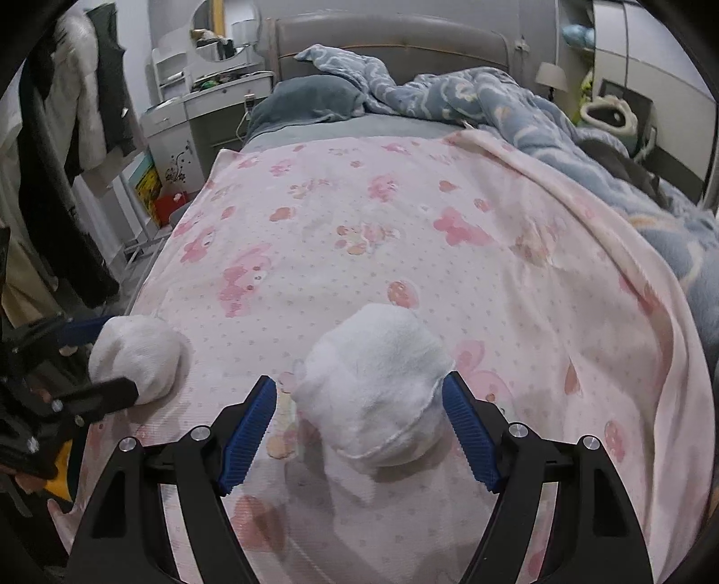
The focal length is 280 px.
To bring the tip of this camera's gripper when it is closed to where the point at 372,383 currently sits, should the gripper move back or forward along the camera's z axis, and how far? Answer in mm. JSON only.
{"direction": "back", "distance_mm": 21}

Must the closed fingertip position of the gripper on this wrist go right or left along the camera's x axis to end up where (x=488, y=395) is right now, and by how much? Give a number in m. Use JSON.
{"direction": "right", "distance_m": 0.070}

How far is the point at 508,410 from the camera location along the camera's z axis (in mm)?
124

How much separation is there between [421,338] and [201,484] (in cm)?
10.4

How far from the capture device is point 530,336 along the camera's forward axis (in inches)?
5.79

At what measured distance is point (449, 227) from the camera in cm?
24.2

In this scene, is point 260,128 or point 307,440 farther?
point 260,128

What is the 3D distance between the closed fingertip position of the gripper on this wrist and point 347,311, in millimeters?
61

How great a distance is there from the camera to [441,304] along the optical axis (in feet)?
0.594

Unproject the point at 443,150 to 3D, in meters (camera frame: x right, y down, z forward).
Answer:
(0.154, -0.276, 0.430)

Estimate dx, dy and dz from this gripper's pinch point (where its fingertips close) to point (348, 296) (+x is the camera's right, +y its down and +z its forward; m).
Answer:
(-0.008, -0.041, 0.062)

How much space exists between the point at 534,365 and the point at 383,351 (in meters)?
0.095

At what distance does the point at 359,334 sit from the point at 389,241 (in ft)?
0.439

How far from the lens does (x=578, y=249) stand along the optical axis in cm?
16.3

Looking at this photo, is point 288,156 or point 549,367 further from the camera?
point 288,156

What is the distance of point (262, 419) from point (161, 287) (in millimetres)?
211

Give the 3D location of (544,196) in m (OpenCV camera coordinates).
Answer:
(0.175, -0.100, 0.203)

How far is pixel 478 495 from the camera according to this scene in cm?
9.7

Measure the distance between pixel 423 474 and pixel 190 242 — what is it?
1.042 ft

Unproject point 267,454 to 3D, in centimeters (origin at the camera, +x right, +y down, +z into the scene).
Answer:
(-4.6, 7.7, 11.9)

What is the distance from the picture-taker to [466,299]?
18.1 centimetres

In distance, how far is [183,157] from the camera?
3.833 ft

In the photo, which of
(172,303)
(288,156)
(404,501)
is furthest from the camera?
(288,156)

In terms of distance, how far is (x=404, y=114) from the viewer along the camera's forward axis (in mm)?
729

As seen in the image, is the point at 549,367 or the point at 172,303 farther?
the point at 172,303

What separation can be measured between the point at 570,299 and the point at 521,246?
6.4cm

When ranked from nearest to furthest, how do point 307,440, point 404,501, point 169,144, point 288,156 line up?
point 404,501
point 307,440
point 288,156
point 169,144
